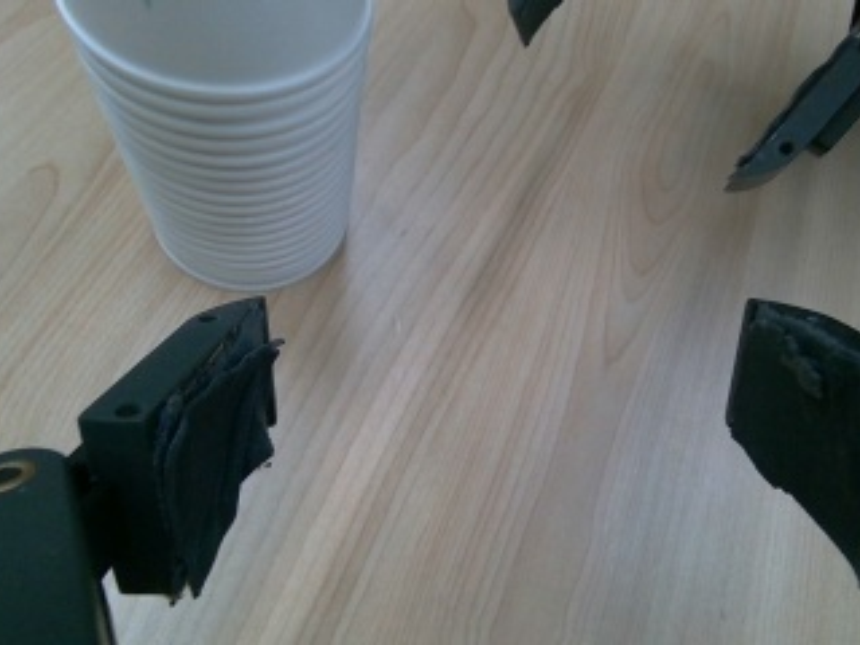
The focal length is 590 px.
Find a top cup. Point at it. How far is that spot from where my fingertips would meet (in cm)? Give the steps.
Where the fingertips would meet: pixel (492, 361), depth ≈ 11.4 cm
Top cup: pixel (216, 49), depth ≈ 12.0 cm
Ahead = object depth - fingertip depth = 12.0 - 11.4 = 0.6 cm
Right of the fingertips ≈ -5.7 cm
Down from the fingertips ≈ -6.4 cm
Straight-line distance = √(ahead² + right² + down²) = √(0.6² + (-5.7)² + (-6.4)²) = 8.6 cm
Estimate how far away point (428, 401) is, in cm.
20.7
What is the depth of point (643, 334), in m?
0.236
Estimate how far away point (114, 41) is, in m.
0.121
